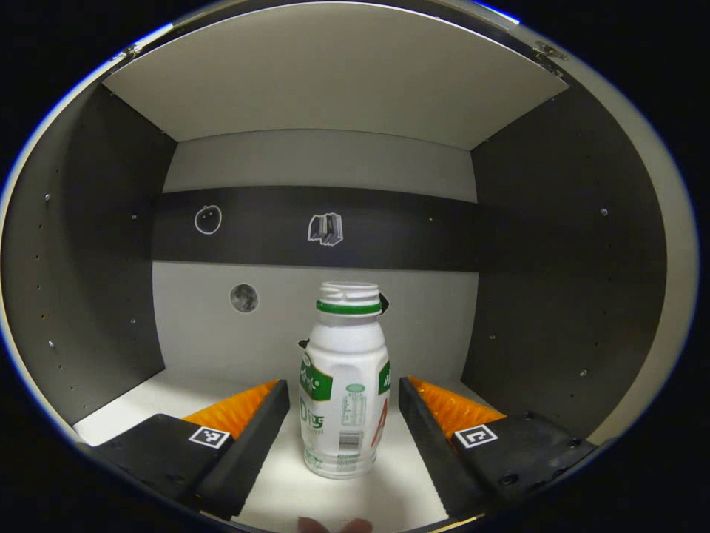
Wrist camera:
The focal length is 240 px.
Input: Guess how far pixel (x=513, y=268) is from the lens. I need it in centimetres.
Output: Roughly 24.8 centimetres.
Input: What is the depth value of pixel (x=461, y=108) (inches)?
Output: Roughly 8.5 inches.
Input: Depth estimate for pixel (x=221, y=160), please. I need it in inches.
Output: Roughly 11.0 inches.
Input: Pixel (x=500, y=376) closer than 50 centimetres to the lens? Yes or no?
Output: Yes.
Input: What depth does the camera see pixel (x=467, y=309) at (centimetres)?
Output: Roughly 32.8 centimetres.
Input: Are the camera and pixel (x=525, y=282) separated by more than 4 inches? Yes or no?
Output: Yes.
